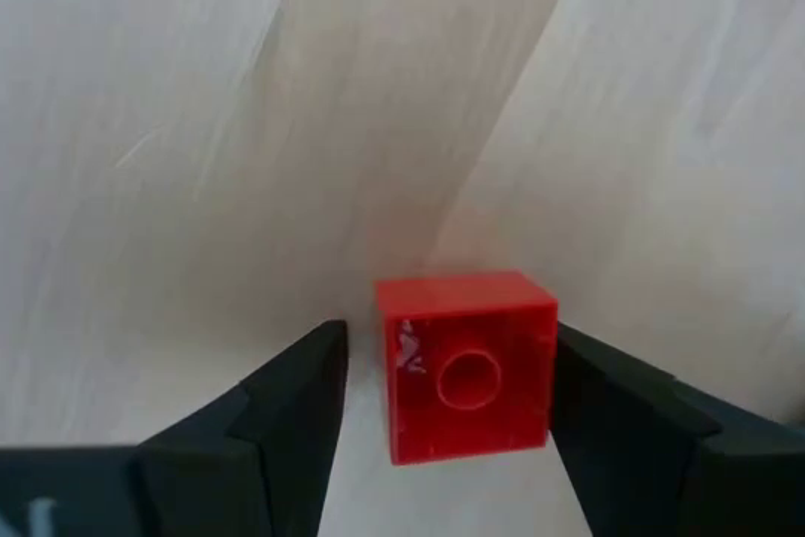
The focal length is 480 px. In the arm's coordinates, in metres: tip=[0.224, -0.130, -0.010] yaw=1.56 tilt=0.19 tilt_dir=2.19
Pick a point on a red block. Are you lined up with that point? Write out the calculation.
Red block: at (465, 366)
Where the gripper would land: (434, 347)
Gap right in the picture ≈ 0.001 m
Gap up in the picture ≈ 0.004 m
Picture right, in the arm's axes = (cos(yaw), sin(yaw)) = (cos(1.56), sin(1.56)) = (0.011, 1.000)
Picture up, in the arm's axes = (-sin(yaw), cos(yaw)) = (-1.000, 0.011)
Move = gap right × picture right + gap up × picture up = 0.001 × (0.011, 1.000) + 0.004 × (-1.000, 0.011) = (-0.004, 0.001) m
Target = tip + move = (0.224, -0.130) + (-0.004, 0.001) = (0.220, -0.129) m
Distance to move = √((-0.004)² + 0.001²) = 0.004 m
Lined up (within 0.02 m)? 0.004 < 0.02, so yes
